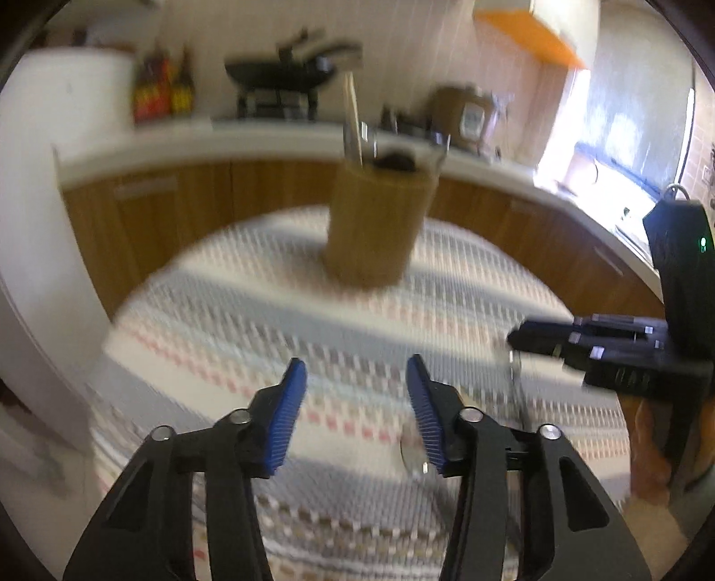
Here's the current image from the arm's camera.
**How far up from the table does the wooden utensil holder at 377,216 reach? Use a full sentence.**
The wooden utensil holder at 377,216 rises 12.1cm from the table.

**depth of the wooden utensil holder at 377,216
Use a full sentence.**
The wooden utensil holder at 377,216 appears at a camera distance of 22.8cm.

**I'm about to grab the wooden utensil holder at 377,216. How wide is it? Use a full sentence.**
Width-wise, the wooden utensil holder at 377,216 comes in at 8.5cm.

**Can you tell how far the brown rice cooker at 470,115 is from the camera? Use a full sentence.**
The distance from the camera to the brown rice cooker at 470,115 comes out to 78.4cm.

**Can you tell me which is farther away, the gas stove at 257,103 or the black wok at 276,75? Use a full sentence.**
For the gas stove at 257,103 versus the black wok at 276,75, the deeper object is the gas stove.

